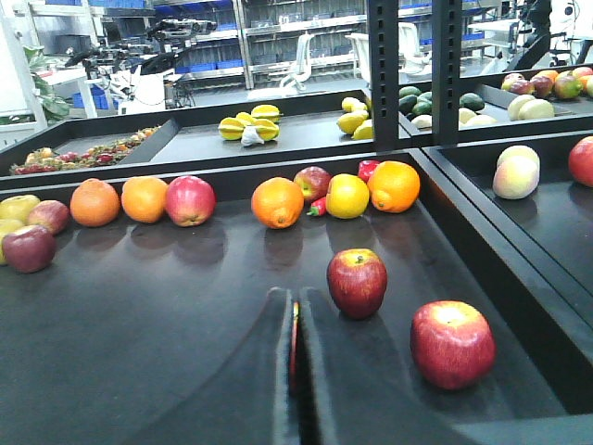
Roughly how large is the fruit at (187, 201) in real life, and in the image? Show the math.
Real size ≈ 9.5 cm
Edge pixels: (165, 201), (216, 201)
Size in pixels = 216 − 165 = 51 px
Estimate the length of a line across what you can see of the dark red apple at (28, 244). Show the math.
Real size ≈ 7.8 cm
Edge pixels: (22, 227), (37, 270)
Size in pixels = √((37 − 22)² + (270 − 227)²) = 46 px
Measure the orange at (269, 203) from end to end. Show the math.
Real size ≈ 9.3 cm
Edge pixels: (251, 203), (303, 203)
Size in pixels = 303 − 251 = 52 px
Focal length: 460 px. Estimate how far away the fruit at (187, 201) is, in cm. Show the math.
Depth = focal length × real size / size in pixels = 460 × 9.5 / 51 = 85.7 cm
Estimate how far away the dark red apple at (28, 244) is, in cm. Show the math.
Depth = focal length × real size / size in pixels = 460 × 7.8 / 46 = 78.0 cm
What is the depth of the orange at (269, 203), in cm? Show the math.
Depth = focal length × real size / size in pixels = 460 × 9.3 / 52 = 82.3 cm
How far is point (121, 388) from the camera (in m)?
0.499
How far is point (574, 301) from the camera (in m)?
0.442
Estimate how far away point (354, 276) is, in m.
0.531
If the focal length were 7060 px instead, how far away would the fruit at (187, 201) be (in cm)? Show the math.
Depth = focal length × real size / size in pixels = 7060 × 9.5 / 51 = 1315.1 cm
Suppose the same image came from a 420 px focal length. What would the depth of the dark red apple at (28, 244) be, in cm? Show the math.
Depth = focal length × real size / size in pixels = 420 × 7.8 / 46 = 71.2 cm
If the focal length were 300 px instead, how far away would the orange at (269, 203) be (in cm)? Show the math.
Depth = focal length × real size / size in pixels = 300 × 9.3 / 52 = 53.7 cm
